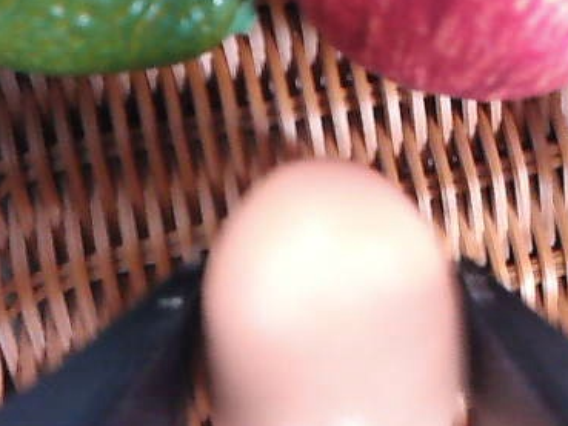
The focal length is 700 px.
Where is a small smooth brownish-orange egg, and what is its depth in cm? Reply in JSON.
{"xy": [331, 299], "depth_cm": 9.8}
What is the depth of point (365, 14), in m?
0.09
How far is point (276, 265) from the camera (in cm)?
10.1
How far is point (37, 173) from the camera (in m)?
0.13
